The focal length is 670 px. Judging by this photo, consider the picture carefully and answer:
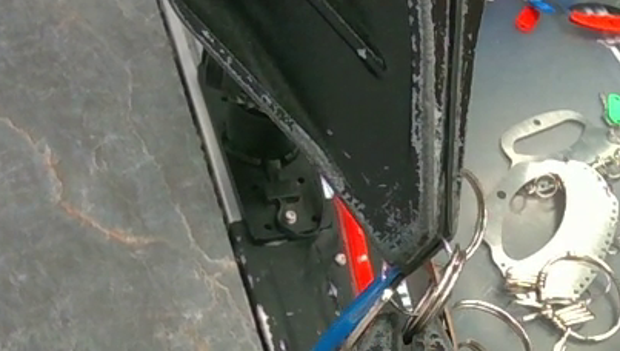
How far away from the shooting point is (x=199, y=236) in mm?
540

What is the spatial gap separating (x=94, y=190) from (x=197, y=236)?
8.8cm

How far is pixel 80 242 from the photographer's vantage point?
0.523 m

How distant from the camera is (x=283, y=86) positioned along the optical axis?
0.475 ft

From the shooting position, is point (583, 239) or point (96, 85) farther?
point (96, 85)

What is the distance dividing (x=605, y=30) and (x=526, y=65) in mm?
140

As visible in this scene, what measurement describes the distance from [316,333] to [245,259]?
0.269ft

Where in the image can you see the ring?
(440, 282)

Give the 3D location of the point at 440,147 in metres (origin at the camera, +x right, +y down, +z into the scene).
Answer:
(0.025, -0.005, 0.125)

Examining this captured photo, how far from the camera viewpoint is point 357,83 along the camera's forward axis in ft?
0.438

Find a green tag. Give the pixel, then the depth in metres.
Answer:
(616, 111), 0.706 metres

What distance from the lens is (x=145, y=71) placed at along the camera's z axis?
2.103ft

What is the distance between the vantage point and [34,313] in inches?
19.04

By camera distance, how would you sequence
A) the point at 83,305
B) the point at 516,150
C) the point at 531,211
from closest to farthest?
1. the point at 83,305
2. the point at 531,211
3. the point at 516,150

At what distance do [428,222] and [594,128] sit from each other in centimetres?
63.5

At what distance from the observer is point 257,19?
15.0cm

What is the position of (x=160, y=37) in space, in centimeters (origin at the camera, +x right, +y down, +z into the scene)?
(-13.7, -12.8, 67.2)

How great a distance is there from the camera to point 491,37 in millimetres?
754

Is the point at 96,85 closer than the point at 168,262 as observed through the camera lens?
No

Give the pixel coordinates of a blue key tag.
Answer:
(345, 330)
